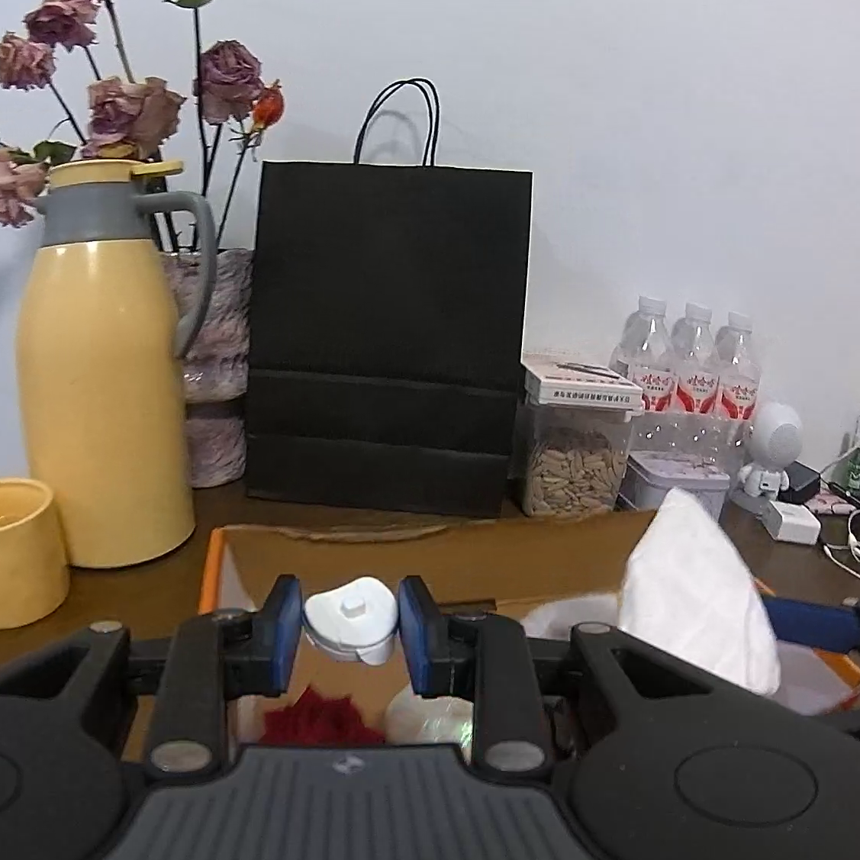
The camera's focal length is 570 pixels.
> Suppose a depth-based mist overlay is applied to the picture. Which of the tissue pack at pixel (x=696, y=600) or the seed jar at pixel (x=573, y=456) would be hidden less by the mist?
the tissue pack
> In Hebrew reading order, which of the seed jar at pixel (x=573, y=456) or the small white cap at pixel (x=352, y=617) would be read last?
the small white cap
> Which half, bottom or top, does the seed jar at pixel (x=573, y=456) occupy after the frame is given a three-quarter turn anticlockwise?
bottom
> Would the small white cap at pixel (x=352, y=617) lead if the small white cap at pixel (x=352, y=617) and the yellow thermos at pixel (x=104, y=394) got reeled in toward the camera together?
yes
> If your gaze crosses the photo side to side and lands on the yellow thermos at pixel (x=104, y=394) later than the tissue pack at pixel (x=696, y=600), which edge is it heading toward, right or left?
left
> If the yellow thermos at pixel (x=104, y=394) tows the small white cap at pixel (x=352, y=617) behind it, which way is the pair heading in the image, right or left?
left
